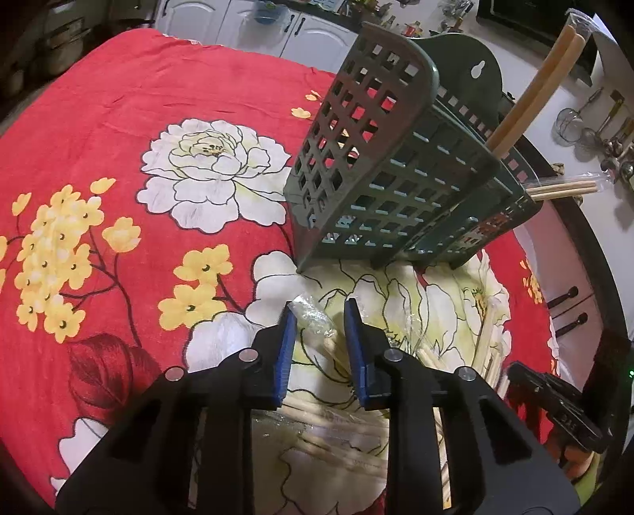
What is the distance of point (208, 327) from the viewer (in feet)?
0.315

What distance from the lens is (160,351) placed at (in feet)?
0.267

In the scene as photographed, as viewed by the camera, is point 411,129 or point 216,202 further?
point 216,202

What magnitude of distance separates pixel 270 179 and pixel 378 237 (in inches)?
3.20

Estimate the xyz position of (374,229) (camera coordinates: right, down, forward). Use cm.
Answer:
(3.1, -1.2, 12.7)

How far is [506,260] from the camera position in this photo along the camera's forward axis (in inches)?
10.93

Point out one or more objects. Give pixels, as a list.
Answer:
- white wall [571,158]

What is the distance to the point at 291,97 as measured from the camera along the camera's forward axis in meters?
0.239

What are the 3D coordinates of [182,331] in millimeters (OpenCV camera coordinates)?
(-58, 34, 90)

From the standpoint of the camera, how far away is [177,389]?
0.060 m

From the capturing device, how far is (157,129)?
0.454 ft

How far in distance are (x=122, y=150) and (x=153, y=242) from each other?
0.083 metres

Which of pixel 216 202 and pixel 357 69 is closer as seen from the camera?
pixel 357 69

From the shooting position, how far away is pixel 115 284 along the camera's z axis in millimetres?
86

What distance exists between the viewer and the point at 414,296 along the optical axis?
0.160 meters

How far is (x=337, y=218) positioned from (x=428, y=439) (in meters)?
0.092

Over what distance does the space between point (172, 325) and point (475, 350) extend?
218 millimetres

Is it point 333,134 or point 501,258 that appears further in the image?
point 501,258
